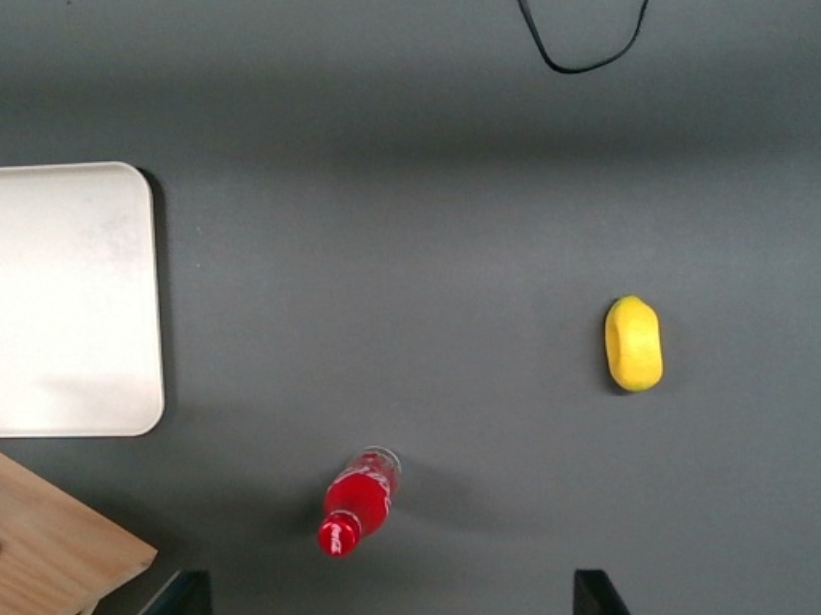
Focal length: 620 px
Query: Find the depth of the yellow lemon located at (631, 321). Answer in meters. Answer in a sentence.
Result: The depth of the yellow lemon located at (631, 321) is 0.540 m.
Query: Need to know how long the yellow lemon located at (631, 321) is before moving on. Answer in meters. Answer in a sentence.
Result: At full length, the yellow lemon located at (631, 321) measures close to 0.085 m.
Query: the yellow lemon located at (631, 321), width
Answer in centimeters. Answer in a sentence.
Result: In reality, the yellow lemon located at (631, 321) is 4.8 cm wide.
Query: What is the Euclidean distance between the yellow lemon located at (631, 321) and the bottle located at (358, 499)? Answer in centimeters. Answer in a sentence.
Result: The estimated distance from the bottle located at (358, 499) to the yellow lemon located at (631, 321) is 28.1 cm.
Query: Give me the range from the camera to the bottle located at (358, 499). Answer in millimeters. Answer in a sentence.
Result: The bottle located at (358, 499) appears at a camera distance of 471 mm.
